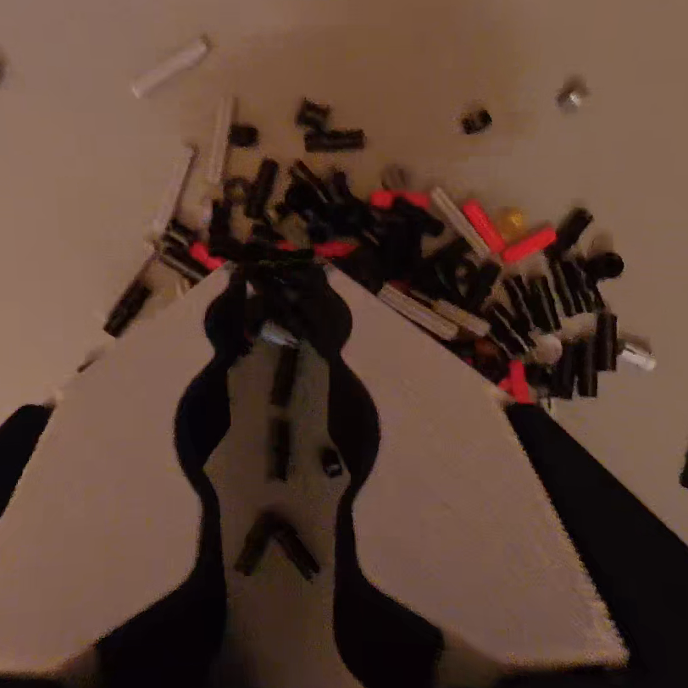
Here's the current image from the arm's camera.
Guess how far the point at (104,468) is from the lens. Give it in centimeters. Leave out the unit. 8.2
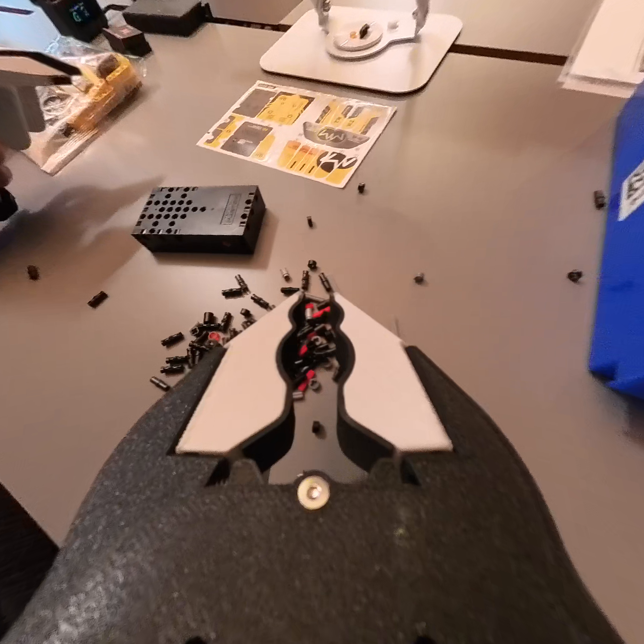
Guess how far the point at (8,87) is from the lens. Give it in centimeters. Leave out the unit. 20.9
